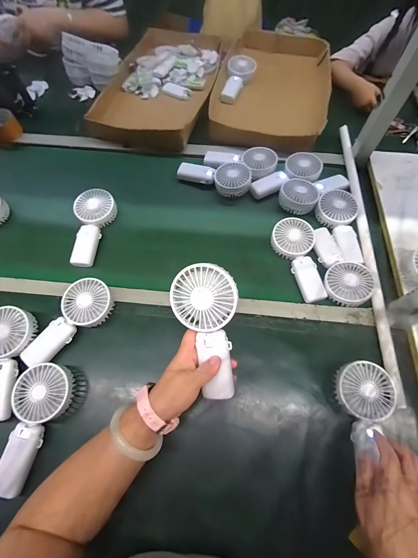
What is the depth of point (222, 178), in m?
0.645
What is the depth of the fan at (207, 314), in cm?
35.2
